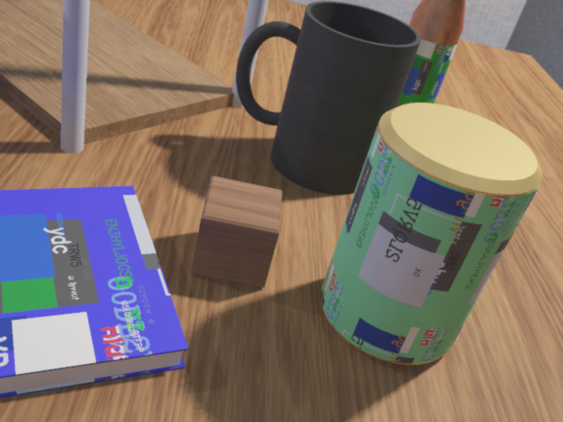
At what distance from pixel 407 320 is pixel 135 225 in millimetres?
148

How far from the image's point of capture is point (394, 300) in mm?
277

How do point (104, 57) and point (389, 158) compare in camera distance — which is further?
point (104, 57)

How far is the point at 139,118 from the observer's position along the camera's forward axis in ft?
1.40

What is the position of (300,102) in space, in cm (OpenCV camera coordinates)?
(1.2, -7.0, 39.4)

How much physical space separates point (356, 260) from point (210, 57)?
1.126 ft

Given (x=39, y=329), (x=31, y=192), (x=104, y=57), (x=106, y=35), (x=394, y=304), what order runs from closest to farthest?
1. (x=39, y=329)
2. (x=394, y=304)
3. (x=31, y=192)
4. (x=104, y=57)
5. (x=106, y=35)

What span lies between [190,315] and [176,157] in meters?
0.15

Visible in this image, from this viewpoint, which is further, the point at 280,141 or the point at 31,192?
the point at 280,141

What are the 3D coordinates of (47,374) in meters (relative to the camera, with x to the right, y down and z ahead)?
(-0.094, 0.065, 0.245)

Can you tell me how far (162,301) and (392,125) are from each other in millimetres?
131

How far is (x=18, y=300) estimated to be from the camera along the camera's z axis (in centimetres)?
26.6

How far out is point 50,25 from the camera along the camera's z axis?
51.8 centimetres

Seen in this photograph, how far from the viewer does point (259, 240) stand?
1.008ft

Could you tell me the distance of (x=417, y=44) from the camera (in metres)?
0.38

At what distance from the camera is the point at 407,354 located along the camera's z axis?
11.57 inches

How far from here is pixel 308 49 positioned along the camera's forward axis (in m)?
0.38
